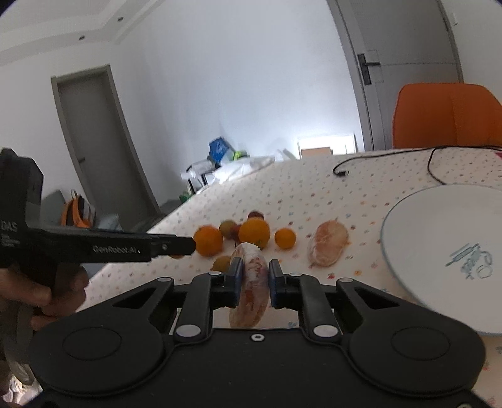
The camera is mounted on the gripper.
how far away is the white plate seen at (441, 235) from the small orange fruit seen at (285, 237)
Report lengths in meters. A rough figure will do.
Approximately 0.18 meters.
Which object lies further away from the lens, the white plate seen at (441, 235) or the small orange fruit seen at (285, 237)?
the small orange fruit
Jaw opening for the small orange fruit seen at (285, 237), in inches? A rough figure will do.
Close to 1 inch.
